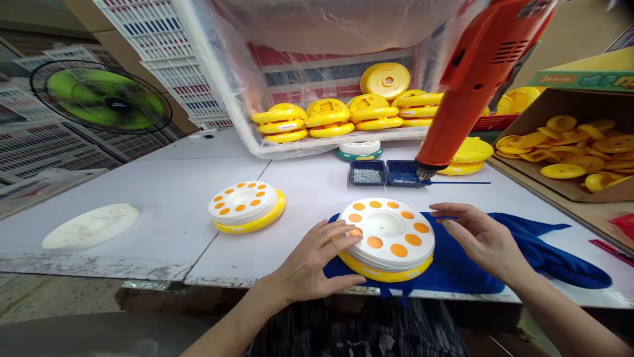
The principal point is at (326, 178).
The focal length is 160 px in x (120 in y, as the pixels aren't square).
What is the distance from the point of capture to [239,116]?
0.513 metres

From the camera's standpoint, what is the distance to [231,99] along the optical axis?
1.569ft

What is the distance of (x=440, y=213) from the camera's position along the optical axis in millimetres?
264

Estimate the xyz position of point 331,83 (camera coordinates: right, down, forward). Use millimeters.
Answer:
(25, -629, 779)

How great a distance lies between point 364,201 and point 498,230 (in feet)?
0.607

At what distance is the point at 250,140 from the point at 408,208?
0.571 meters

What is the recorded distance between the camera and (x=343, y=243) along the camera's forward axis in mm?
204

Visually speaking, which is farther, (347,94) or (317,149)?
(347,94)

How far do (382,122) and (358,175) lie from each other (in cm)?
30.0

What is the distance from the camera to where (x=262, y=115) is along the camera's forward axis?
546 millimetres

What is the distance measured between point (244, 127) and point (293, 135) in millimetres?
172

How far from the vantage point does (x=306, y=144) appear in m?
0.569

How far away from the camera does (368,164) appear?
0.536 m

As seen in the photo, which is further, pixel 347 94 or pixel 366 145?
pixel 347 94

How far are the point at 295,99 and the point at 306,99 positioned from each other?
0.060 metres

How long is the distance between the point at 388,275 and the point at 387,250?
7.5 cm

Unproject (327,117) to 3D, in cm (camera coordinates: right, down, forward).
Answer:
(0.1, -29.4, 57.3)

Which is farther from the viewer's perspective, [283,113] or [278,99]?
[278,99]

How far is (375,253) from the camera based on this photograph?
0.219m

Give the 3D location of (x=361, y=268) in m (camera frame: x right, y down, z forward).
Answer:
(0.058, 0.201, 0.261)

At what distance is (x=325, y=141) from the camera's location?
57.8 centimetres
